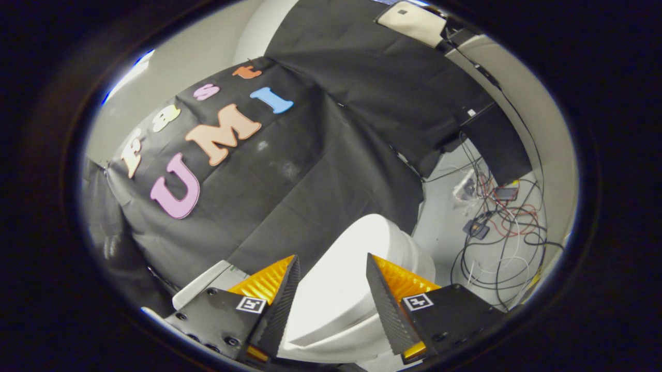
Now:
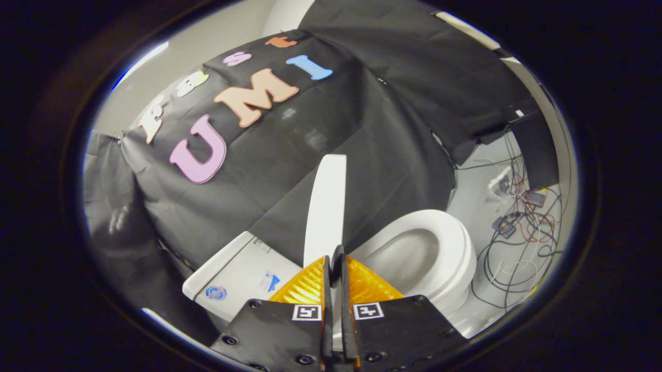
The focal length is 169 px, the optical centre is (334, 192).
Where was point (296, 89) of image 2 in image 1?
[259, 125]
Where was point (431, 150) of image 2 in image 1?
[393, 169]
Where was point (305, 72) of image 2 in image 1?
[267, 105]
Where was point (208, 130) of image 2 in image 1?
[182, 169]
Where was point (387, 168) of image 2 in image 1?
[351, 193]
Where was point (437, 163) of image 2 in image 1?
[401, 180]
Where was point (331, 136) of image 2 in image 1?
[295, 168]
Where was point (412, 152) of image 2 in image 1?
[375, 174]
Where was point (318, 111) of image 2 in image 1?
[280, 145]
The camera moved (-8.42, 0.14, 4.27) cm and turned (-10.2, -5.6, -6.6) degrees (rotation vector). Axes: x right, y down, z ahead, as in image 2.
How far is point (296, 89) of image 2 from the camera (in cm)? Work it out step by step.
Match in image 1: (259, 125)
Lens distortion: too large to triangulate
Depth ≈ 69.7 cm
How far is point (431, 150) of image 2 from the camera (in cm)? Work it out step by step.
Match in image 1: (393, 169)
Lens distortion: too large to triangulate
Depth ≈ 85.4 cm
